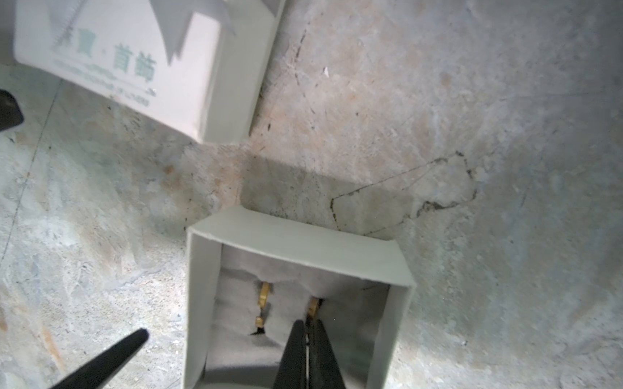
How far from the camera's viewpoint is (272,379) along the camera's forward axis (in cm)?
10.1

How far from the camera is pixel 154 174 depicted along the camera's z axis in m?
0.12

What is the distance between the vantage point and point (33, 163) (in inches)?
5.12

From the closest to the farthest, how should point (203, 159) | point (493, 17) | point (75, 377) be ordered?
point (75, 377) < point (493, 17) < point (203, 159)

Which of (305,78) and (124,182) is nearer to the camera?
(305,78)

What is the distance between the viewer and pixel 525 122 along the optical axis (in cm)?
9.0

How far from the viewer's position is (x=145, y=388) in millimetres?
143

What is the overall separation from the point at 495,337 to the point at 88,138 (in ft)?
0.69

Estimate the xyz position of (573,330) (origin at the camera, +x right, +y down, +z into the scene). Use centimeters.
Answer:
(10.2, 5.0, 9.9)

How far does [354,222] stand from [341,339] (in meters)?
0.04

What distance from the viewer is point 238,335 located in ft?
0.33

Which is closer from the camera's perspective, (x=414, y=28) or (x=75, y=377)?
(x=75, y=377)

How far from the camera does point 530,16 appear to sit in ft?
0.28

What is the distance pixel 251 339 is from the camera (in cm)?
10.1

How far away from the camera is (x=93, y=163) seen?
12.3 centimetres

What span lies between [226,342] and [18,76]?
0.17m

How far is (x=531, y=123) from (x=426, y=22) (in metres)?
0.05

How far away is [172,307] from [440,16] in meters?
0.17

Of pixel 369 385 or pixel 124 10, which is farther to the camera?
pixel 369 385

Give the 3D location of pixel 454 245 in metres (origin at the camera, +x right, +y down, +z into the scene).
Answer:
(0.057, 0.019, 0.101)

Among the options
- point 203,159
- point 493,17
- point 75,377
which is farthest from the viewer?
point 203,159

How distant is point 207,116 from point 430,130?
0.263ft

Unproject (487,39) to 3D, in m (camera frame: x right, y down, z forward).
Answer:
(0.062, -0.051, 0.088)
